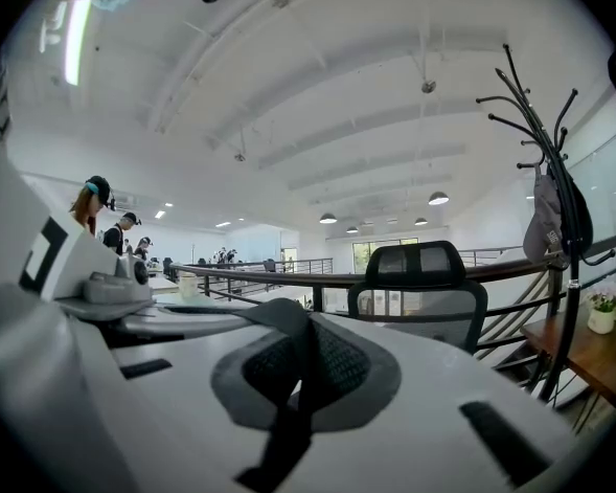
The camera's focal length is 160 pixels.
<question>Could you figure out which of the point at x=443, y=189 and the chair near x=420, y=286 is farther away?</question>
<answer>the point at x=443, y=189</answer>
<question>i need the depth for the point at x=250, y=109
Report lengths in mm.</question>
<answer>2050 mm</answer>
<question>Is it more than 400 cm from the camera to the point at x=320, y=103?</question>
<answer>no</answer>
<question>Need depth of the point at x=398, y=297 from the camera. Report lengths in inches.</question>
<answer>21.2 in</answer>
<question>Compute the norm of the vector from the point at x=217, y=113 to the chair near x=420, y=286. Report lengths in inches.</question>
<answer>137.9 in</answer>
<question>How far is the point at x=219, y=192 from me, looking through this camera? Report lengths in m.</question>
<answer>4.192 m</answer>
